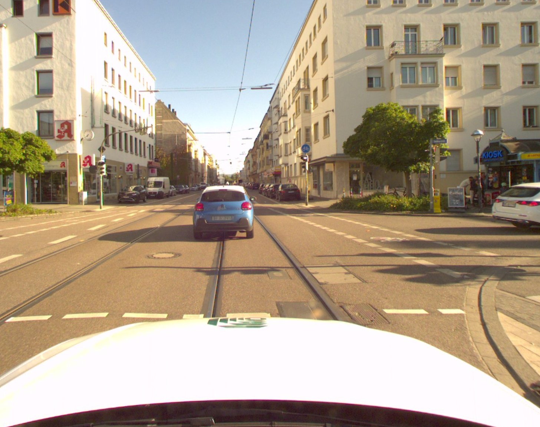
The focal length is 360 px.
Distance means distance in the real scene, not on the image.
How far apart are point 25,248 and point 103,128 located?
23.0 metres

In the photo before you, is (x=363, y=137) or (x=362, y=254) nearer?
(x=362, y=254)

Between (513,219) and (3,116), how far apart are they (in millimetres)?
31670

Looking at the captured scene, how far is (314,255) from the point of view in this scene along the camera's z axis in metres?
7.80

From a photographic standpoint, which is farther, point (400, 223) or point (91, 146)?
point (91, 146)

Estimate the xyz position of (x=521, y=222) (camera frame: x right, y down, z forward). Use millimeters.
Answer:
(7170, 198, 11297)

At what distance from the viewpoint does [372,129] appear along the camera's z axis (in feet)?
64.1

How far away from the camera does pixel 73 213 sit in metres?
20.0

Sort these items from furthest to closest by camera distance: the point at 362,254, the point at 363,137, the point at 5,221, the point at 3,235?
1. the point at 363,137
2. the point at 5,221
3. the point at 3,235
4. the point at 362,254

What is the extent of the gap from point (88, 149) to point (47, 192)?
5.67 metres

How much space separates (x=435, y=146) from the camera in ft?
59.7

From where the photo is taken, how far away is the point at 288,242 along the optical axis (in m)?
9.53

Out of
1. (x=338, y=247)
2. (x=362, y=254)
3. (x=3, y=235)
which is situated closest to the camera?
(x=362, y=254)

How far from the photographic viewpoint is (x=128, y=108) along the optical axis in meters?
39.2

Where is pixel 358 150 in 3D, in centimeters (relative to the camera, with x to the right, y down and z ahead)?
(499, -362, 2115)

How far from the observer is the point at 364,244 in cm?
932

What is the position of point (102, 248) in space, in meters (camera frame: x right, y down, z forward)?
(-4.23, 0.87, 8.76)

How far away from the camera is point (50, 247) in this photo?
884 cm

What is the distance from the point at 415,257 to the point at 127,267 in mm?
5671

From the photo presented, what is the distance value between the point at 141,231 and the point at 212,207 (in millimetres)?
3980

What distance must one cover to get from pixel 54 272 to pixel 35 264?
122 centimetres

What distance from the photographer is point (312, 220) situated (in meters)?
15.1

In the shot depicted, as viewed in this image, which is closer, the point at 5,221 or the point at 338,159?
the point at 5,221
